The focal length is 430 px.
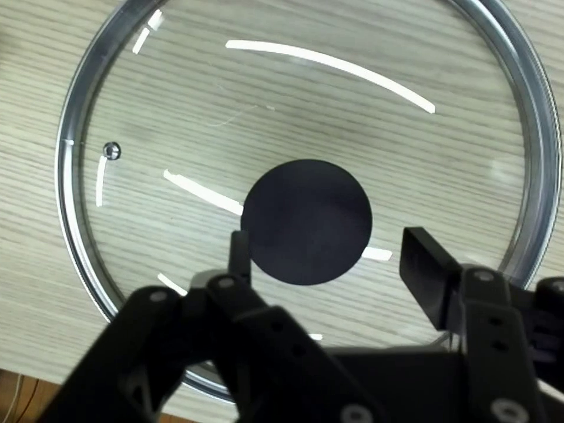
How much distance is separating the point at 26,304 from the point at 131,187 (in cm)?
10.8

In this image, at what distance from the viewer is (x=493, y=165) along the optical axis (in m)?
0.26

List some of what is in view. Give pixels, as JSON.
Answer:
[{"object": "small metal ring", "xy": [111, 150]}]

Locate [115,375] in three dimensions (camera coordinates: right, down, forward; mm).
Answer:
(-34, 34, 86)

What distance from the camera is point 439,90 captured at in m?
0.25

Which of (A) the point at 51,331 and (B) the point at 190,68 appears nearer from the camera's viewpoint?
(B) the point at 190,68

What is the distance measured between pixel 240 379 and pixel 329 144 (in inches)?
6.83

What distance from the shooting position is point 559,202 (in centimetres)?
25.8

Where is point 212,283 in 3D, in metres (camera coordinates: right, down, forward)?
(-0.020, 0.021, 0.123)

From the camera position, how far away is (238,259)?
5.48 inches

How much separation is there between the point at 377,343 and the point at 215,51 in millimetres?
206

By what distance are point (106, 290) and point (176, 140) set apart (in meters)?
0.11

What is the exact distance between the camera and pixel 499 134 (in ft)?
0.85

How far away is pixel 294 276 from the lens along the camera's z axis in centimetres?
17.2

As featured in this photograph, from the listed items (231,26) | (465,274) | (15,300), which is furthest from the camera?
(15,300)

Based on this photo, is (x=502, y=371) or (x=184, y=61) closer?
(x=502, y=371)

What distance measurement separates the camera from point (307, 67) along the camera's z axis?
244mm

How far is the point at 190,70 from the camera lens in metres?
0.24
